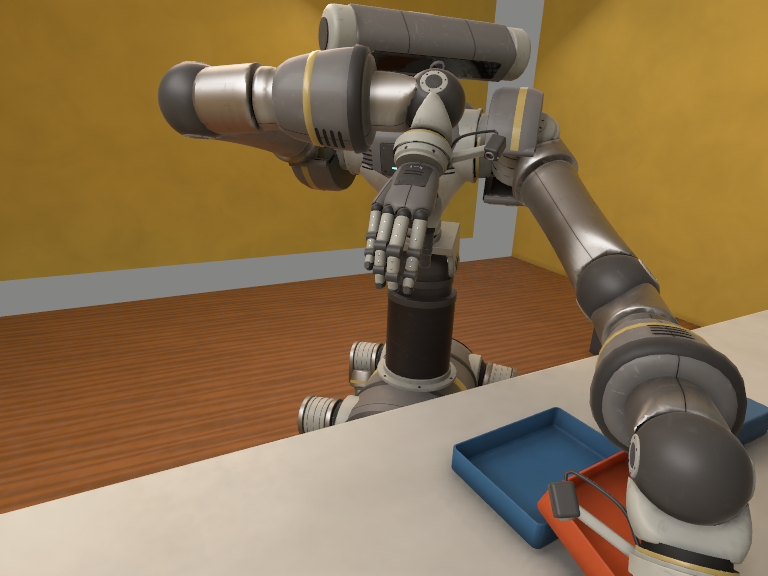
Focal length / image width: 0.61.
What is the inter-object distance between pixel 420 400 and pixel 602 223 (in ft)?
1.940

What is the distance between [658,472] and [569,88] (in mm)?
4008

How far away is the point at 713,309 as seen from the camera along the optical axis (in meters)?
2.981

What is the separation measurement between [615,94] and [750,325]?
110.04 inches

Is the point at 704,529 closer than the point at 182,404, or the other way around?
the point at 704,529

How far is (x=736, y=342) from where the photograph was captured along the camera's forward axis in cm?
104.1

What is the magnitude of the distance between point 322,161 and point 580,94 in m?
3.455

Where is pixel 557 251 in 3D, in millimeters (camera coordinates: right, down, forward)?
(244, -51, 672)

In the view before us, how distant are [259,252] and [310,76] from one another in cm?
378.6

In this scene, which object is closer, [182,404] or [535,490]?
[535,490]

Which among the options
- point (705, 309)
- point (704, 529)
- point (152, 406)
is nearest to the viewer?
point (704, 529)

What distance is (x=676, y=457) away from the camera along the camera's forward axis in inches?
12.23

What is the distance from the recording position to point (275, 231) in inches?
164.54

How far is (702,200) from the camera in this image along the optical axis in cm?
296.1

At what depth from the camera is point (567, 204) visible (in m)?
0.674

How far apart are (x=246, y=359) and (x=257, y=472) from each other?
6.232 feet

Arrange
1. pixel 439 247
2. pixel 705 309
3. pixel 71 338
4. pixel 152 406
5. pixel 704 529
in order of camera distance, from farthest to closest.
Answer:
1. pixel 705 309
2. pixel 71 338
3. pixel 152 406
4. pixel 439 247
5. pixel 704 529

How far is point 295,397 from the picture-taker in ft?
6.930

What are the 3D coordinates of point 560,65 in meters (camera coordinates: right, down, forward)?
(1.393, -1.756, 3.779)

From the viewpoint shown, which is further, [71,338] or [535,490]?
[71,338]

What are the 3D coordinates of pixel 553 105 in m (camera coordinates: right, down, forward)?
(1.376, -1.482, 3.887)

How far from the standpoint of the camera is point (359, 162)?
2.864 ft

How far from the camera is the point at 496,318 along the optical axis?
306.2 cm
